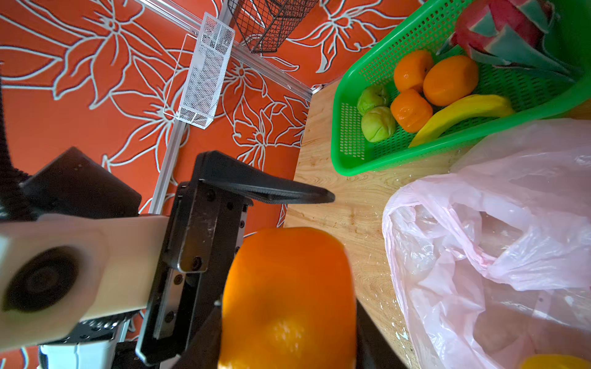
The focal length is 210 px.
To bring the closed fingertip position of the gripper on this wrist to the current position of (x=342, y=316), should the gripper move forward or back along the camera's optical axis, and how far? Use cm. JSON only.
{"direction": "back", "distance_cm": 2.5}

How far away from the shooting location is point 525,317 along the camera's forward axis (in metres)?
0.246

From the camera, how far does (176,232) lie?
128mm

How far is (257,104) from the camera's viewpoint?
2.555ft

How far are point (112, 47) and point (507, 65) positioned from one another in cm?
86.2

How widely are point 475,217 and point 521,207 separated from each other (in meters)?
0.044

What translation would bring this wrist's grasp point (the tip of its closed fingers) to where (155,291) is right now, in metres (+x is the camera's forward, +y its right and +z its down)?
(0.031, -0.080, 0.014)

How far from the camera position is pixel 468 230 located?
217 millimetres

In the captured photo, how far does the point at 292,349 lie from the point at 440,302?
0.271 meters

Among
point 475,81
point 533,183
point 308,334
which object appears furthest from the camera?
point 475,81

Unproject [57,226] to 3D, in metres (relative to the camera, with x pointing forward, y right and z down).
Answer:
(0.077, -0.086, 0.017)

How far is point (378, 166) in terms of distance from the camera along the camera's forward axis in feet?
1.210

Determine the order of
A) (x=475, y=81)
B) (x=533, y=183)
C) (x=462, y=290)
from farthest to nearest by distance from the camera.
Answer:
(x=475, y=81)
(x=462, y=290)
(x=533, y=183)

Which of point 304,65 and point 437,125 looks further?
point 304,65

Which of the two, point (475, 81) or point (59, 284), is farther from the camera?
point (475, 81)

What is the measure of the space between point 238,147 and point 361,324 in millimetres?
712

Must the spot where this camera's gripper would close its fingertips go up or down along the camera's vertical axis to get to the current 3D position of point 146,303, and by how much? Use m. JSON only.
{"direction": "down", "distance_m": 0.022}

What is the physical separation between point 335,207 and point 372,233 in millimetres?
139

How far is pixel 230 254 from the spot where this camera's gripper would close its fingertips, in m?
0.067

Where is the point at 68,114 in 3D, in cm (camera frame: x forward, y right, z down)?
(52.3, -55.8, -15.1)

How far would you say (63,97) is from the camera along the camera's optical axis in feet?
1.704

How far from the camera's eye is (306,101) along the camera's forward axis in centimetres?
87.9

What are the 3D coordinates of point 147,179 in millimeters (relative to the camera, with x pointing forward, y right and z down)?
(605, -412, 3)

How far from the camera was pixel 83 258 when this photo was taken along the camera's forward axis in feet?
0.279

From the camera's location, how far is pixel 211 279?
0.135 m
